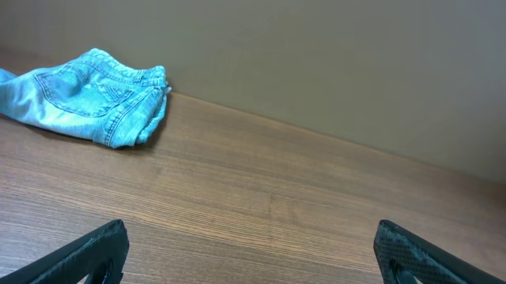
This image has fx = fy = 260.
### Fingertips to the blue garment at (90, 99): how far?
440 mm

